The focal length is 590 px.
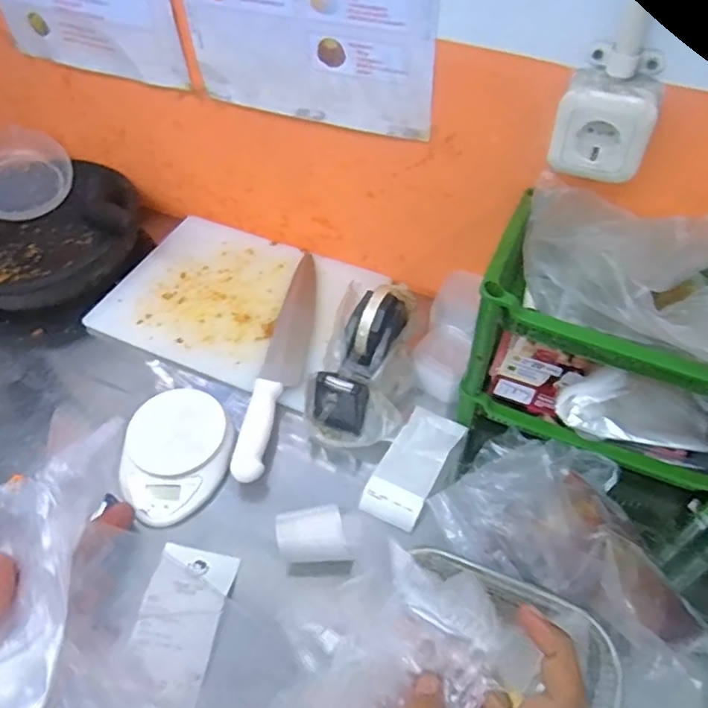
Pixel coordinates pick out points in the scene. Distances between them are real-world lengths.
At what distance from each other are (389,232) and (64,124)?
554mm

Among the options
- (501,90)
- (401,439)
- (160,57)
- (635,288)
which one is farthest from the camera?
(160,57)

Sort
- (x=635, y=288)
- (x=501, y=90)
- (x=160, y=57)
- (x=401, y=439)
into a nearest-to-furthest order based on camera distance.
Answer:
(x=635, y=288)
(x=501, y=90)
(x=401, y=439)
(x=160, y=57)

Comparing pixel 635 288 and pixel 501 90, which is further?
pixel 501 90

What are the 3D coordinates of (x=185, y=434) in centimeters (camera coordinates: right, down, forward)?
(-18.7, 8.9, 65.7)

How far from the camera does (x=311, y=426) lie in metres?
0.682

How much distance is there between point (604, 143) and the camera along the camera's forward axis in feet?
1.781

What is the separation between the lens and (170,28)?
0.697 metres

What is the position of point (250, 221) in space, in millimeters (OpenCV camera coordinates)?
(-155, -197, 885)

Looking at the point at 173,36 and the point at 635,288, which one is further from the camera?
the point at 173,36

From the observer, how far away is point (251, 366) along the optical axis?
740 mm

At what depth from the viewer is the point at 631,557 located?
1.753 ft

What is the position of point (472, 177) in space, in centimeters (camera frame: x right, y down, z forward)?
(13.3, -19.9, 66.6)

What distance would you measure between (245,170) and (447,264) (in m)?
0.308

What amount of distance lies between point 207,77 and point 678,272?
573 mm

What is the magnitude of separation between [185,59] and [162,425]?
17.23 inches

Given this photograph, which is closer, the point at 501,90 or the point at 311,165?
the point at 501,90

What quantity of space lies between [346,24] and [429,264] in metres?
0.302

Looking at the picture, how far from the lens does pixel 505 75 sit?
57.9 cm

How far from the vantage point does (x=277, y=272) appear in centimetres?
84.3

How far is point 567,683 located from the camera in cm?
27.6

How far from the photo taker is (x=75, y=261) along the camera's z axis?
816 mm

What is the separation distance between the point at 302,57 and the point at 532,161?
0.897 feet
